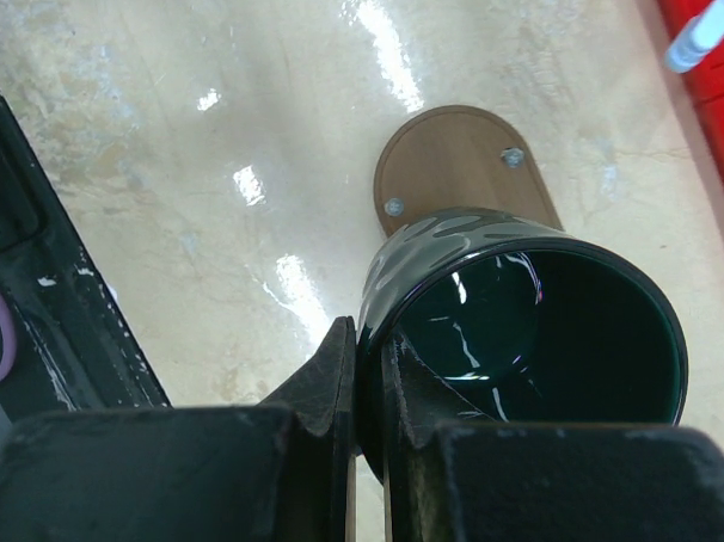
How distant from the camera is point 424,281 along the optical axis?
112 millimetres

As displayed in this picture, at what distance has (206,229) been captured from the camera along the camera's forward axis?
32.9cm

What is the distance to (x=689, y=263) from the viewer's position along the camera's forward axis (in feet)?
1.010

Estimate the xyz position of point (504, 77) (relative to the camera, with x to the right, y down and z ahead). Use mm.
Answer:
(93, -126, 302)

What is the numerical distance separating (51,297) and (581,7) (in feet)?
1.344

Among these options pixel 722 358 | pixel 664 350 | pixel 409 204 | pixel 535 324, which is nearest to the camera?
pixel 664 350

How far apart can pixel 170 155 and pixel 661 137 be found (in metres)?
0.328

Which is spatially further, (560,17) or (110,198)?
(110,198)

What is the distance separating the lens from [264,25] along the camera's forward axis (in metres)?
0.309

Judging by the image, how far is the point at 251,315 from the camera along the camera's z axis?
334mm

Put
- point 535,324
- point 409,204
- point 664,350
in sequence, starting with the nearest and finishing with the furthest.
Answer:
1. point 664,350
2. point 535,324
3. point 409,204

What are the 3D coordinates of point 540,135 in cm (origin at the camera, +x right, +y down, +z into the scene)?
(11.8, -8.9, 30.5)

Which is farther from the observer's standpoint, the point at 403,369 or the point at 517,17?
the point at 517,17

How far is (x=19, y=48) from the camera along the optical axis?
32.3 cm

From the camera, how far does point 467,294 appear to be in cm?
20.1

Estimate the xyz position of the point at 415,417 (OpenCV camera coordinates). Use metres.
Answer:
(0.008, 0.023, 0.074)

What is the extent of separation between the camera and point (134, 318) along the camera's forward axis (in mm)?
340

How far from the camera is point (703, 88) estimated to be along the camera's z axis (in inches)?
10.54

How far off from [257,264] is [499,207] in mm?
167

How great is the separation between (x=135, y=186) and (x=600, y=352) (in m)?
0.306

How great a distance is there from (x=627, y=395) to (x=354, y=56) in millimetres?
259

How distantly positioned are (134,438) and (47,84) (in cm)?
37.9

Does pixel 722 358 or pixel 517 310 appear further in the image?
pixel 722 358
